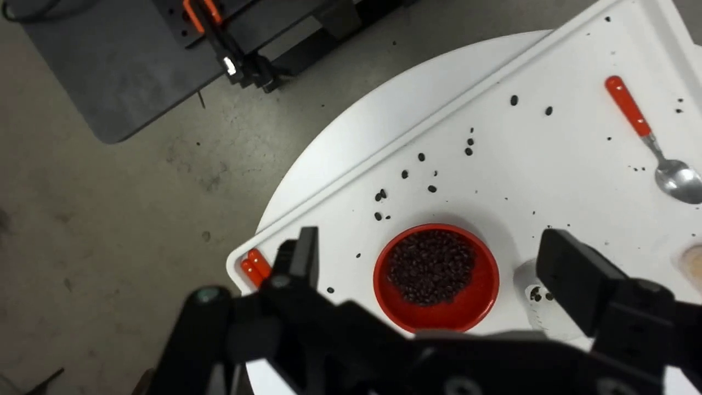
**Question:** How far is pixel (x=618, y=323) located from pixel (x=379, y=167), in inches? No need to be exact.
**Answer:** 19 in

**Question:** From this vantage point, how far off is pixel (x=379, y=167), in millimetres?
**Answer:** 568 mm

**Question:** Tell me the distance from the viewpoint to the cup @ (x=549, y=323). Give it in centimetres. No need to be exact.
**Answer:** 59 cm

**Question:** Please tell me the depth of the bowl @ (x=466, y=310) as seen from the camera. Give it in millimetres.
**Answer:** 568 mm

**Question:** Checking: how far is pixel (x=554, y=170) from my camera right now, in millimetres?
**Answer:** 541 mm

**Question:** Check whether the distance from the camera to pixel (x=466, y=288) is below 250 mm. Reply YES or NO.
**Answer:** NO

